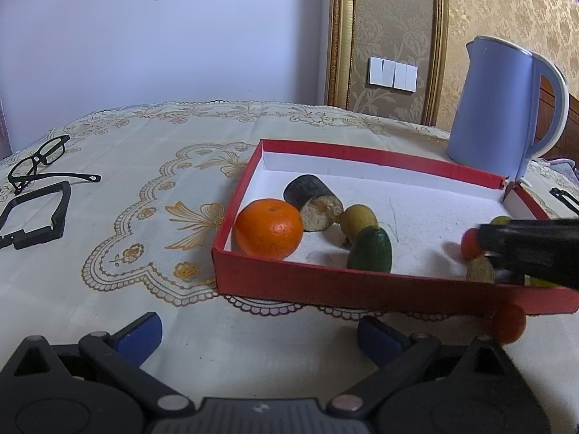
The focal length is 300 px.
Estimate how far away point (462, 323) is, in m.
0.151
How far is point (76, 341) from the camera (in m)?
0.137
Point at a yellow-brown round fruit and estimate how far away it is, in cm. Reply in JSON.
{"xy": [356, 217], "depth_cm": 19.4}
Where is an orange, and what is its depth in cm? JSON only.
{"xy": [270, 230], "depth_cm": 17.8}
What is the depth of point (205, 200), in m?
0.257
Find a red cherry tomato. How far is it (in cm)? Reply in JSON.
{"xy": [509, 320], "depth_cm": 12.9}
